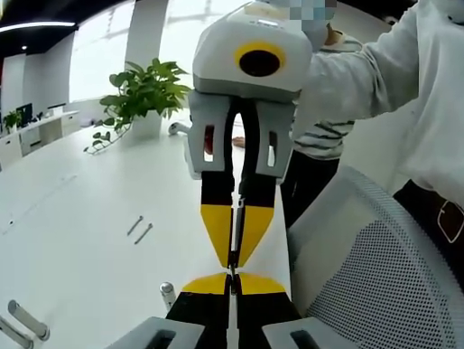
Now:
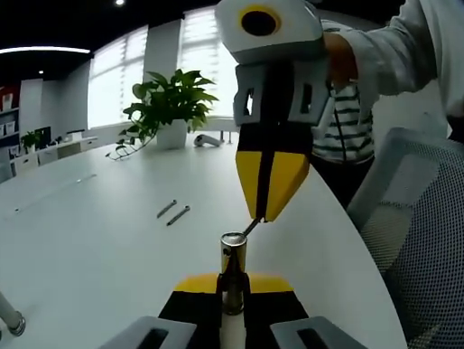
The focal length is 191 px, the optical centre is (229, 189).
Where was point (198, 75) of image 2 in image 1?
[174, 66]
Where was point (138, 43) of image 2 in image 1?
[124, 16]
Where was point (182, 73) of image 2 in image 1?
[159, 63]
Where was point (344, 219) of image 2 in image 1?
[281, 242]
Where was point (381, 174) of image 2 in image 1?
[323, 207]
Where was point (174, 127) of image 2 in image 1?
[149, 118]
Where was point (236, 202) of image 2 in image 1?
[191, 219]
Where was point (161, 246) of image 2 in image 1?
[130, 264]
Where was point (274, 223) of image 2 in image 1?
hidden
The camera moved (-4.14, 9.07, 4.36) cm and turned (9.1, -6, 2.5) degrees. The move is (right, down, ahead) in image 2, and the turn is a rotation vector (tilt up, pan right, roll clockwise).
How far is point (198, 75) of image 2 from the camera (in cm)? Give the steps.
In image 1: (174, 66)
Lens distortion: too large to triangulate
Depth: about 69.4 cm
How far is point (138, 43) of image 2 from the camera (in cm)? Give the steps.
In image 1: (124, 16)
Lens distortion: too large to triangulate
Depth: about 233.3 cm
